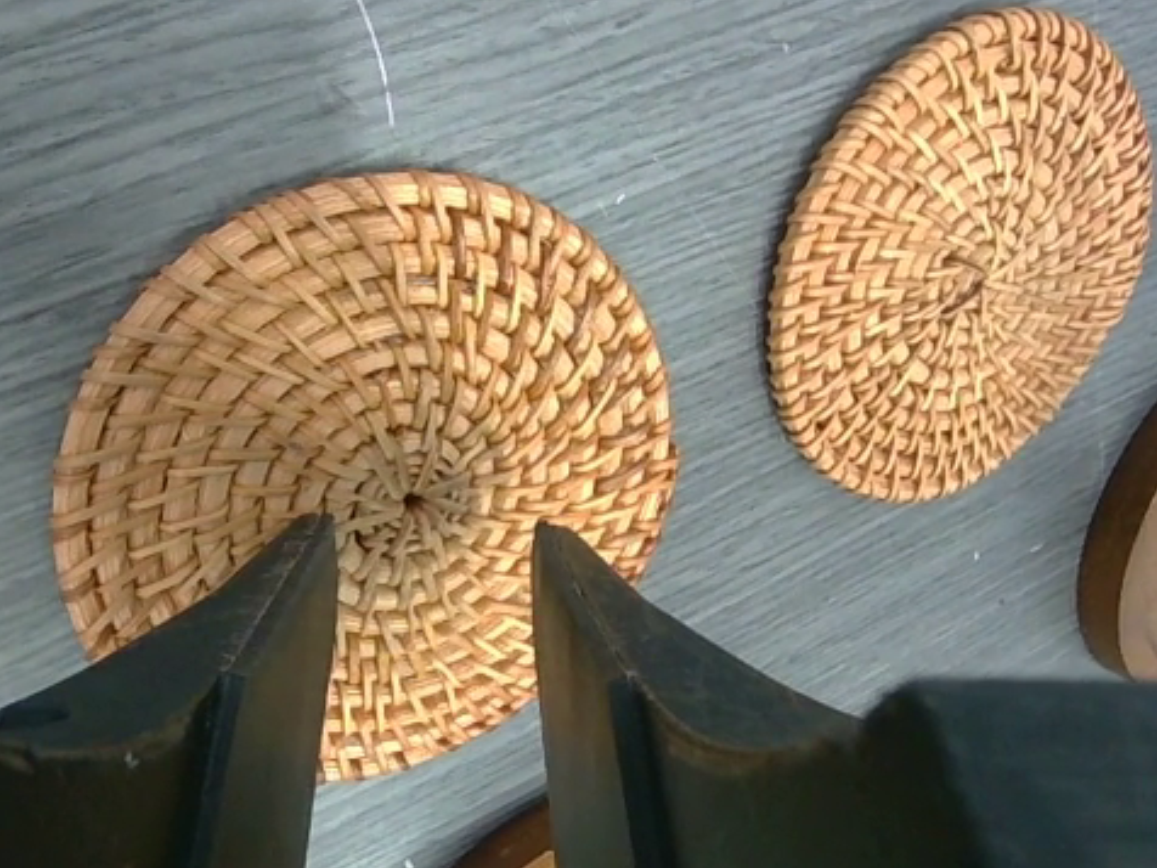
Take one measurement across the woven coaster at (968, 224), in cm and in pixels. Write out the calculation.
Physical size ~ 9.7 cm
Edge pixels: (817, 468), (1097, 39)
Size in the image = sqrt((1097 - 817)**2 + (468 - 39)**2) = 512 px
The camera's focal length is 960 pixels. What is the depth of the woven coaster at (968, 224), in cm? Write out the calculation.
Distance = focal length * physical size / size in the image = 960 * 9.7 / 512 = 18.2 cm
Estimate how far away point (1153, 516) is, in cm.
23.4
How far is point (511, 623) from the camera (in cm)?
17.3
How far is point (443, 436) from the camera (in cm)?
15.5
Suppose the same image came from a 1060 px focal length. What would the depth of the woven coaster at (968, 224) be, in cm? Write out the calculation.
Distance = focal length * physical size / size in the image = 1060 * 9.7 / 512 = 20.1 cm
